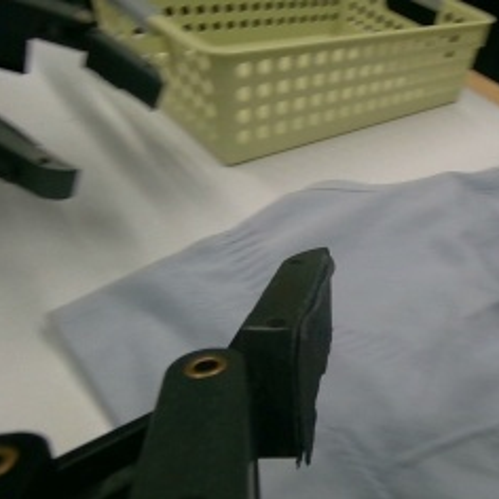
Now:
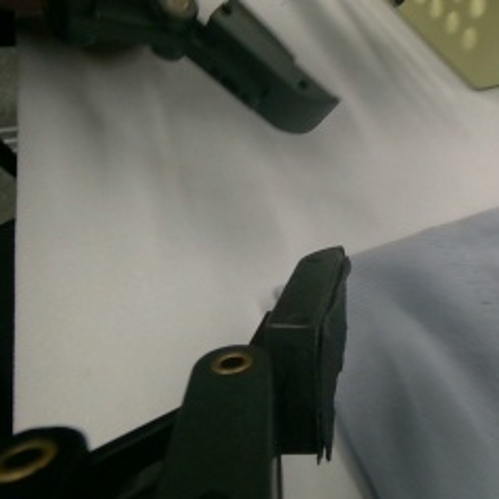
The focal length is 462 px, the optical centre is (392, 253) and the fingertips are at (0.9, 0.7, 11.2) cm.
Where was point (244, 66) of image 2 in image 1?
out of view
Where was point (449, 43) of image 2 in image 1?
[204, 136]
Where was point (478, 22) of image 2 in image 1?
[215, 120]
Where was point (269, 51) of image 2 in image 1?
[11, 140]
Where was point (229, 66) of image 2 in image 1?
out of view
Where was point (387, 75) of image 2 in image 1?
[157, 163]
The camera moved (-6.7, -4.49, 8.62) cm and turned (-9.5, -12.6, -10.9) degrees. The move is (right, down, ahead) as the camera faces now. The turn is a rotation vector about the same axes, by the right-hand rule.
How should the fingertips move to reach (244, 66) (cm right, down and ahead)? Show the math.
In image 1: out of view, so can't triangulate
Estimated depth ≈ 12.8 cm
Right of the camera = (x − centre x) × depth / focal length = (244 − 392) × 12.8 / 462 = -4.1 cm
Down from the camera = (y − centre y) × depth / focal length = (66 − 253) × 12.8 / 462 = -5.2 cm
From the fingertips = (right, down, depth) − fingertips = (-4.1, -5.2, 12.8) − (0.9, 0.7, 11.2) = (-5.0, -5.9, 1.6) cm
Between the fingers? no
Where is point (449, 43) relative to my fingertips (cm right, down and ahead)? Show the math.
In image 1: (204, 136)
Lens distortion: small
With the camera's turn undone = (204, 136) rotated by (9.5, 12.6, 10.9) degrees = (338, 35)
Shift in x = 338 − 449 = -111 px
Pixels from centre = 338 − 392 = -54 px
Depth = (focal length × move right − pixels from centre × move ahead) / shift = (462 × (-6.7) − (-54) × 8.62) / (-111) = (-3095.4 − (-465.48)) / (-111) = -2629.92 / (-111) = 23.7 cm
Right of the camera = (x − centre x) × depth / focal length = (449 − 392) × 23.7 / 462 = 2.9 cm
Down from the camera = (y − centre y) × depth / focal length = (43 − 253) × 23.7 / 462 = -10.8 cm
From the fingertips = (right, down, depth) − fingertips = (2.9, -10.8, 23.7) − (0.9, 0.7, 11.2) = (2.0, -11.5, 12.5) cm
Between the fingers? no
